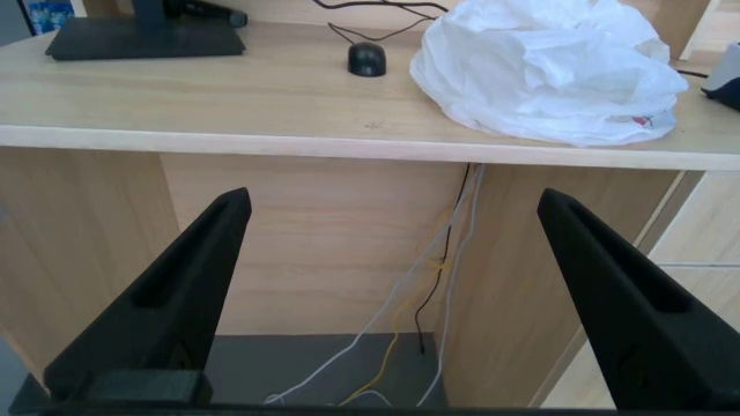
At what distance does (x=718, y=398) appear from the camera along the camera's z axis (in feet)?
0.213

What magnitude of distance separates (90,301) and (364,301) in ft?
2.444

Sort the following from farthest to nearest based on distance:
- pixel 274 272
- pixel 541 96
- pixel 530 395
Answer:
pixel 274 272, pixel 530 395, pixel 541 96

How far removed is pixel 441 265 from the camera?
1093 mm

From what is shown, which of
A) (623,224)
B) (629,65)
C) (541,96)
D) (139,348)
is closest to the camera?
(139,348)

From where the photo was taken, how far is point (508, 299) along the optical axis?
785 millimetres

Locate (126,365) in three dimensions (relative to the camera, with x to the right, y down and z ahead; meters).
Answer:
(-0.043, 0.027, 0.067)

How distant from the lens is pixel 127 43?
50.4cm

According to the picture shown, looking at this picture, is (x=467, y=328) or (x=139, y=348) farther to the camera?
(x=467, y=328)

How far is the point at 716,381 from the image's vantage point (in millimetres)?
66

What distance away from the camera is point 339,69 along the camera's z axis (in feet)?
1.691

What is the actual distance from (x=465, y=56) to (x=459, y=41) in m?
0.023

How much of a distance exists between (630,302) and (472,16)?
0.463 m

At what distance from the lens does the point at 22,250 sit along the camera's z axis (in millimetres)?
510

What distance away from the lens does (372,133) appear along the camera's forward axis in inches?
13.80

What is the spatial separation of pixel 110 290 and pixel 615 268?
82.1cm

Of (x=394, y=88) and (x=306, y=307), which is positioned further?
(x=306, y=307)

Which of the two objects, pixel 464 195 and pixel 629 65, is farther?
pixel 464 195

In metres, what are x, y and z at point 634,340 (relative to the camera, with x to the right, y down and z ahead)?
(0.060, 0.028, 0.084)

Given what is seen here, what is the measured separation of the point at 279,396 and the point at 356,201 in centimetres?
64.2

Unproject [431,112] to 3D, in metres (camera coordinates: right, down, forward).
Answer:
(0.069, -0.113, 0.404)

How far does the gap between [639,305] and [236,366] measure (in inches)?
50.33

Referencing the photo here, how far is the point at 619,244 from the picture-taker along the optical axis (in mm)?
102
